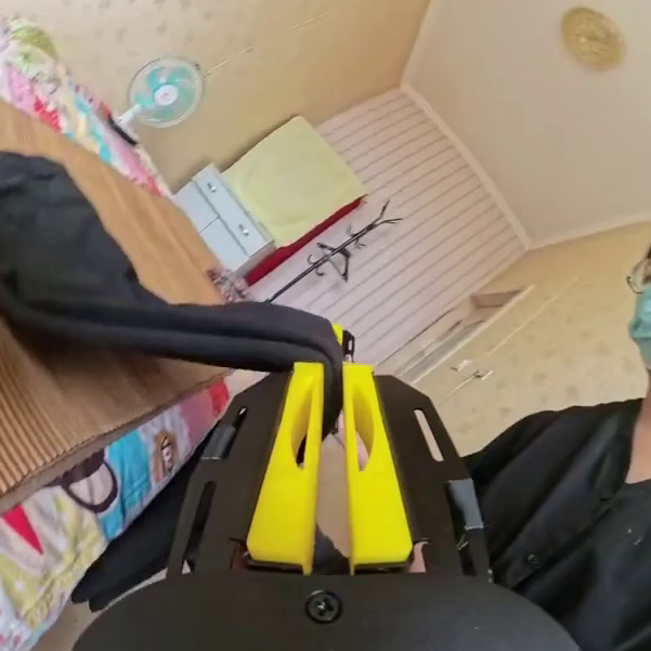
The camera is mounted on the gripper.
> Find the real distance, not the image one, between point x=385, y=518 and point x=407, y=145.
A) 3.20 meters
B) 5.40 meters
A
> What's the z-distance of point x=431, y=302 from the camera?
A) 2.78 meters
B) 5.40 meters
A
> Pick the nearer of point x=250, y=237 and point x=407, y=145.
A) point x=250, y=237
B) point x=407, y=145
A
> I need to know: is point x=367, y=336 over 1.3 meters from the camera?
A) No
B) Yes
B
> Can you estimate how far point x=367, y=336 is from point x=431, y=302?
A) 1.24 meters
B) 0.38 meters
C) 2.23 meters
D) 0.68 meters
D
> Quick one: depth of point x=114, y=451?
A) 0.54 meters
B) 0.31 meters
B
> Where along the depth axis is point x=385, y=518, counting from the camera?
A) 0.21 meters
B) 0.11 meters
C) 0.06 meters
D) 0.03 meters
C
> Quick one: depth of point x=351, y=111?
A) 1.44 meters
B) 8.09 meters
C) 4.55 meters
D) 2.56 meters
D
